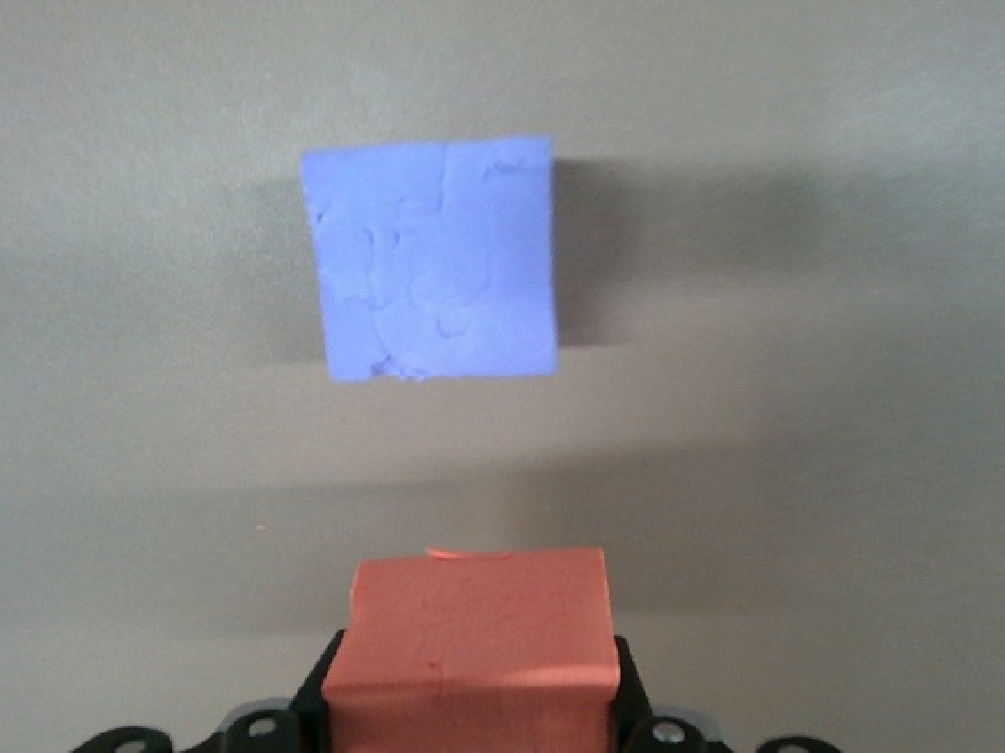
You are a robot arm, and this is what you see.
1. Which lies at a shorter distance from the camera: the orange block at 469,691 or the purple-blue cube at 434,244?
The orange block.
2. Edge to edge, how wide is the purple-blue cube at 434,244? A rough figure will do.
About 6 cm.
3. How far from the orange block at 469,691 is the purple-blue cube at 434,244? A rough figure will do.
About 10 cm.
